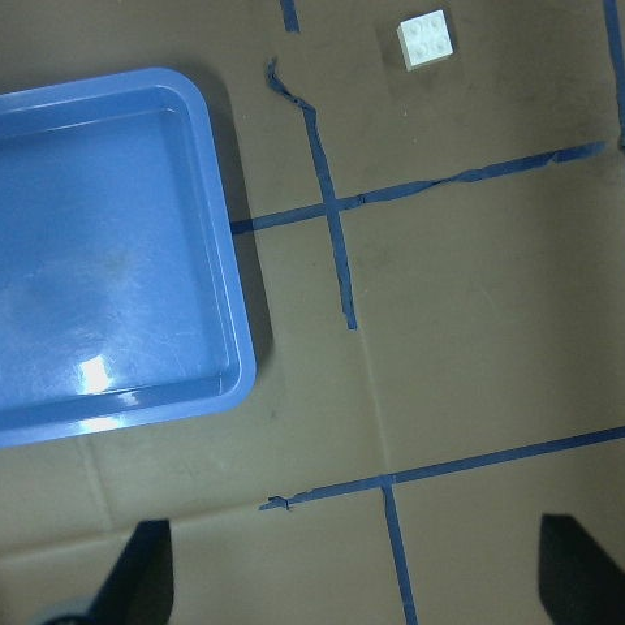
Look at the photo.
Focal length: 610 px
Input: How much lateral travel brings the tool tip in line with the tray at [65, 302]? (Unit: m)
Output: Left: 0.210 m.
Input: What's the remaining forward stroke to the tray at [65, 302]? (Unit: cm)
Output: Around 33.9 cm.
